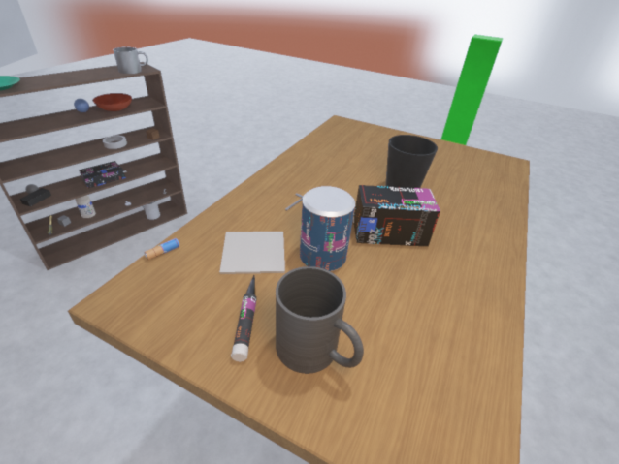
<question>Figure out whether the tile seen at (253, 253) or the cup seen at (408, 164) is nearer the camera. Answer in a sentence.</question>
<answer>Depth-wise, of the cup seen at (408, 164) and the tile seen at (253, 253), the nearer is the tile.</answer>
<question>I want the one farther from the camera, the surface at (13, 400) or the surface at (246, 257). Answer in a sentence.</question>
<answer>Of the surface at (13, 400) and the surface at (246, 257), the one farther from the camera is the surface at (13, 400).</answer>
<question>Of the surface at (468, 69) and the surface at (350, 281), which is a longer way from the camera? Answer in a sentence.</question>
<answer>Checking the surface at (468, 69) against the surface at (350, 281), the farther from the camera turns out to be the surface at (468, 69).</answer>
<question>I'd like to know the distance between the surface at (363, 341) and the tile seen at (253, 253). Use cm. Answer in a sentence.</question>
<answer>The distance separating the surface at (363, 341) and the tile seen at (253, 253) is roughly 21.6 centimeters.</answer>
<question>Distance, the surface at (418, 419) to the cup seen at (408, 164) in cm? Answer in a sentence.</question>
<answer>The Euclidean distance from the surface at (418, 419) to the cup seen at (408, 164) measures 42.2 centimeters.</answer>
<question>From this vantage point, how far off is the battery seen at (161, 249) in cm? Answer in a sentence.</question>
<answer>The camera depth at the battery seen at (161, 249) is 54.3 centimeters.</answer>
